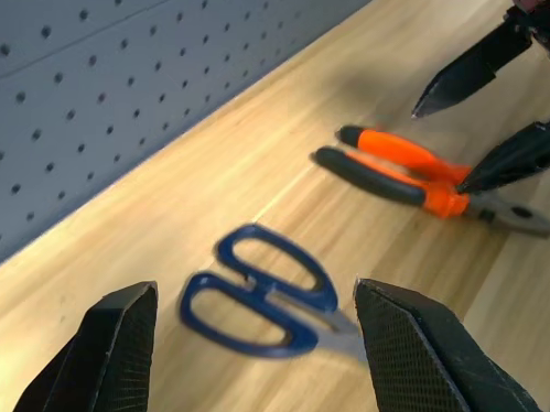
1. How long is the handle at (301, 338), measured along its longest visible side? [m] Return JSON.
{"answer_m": 0.080}
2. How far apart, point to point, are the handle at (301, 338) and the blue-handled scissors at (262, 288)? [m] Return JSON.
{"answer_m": 0.039}
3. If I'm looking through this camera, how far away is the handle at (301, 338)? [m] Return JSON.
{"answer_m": 0.235}
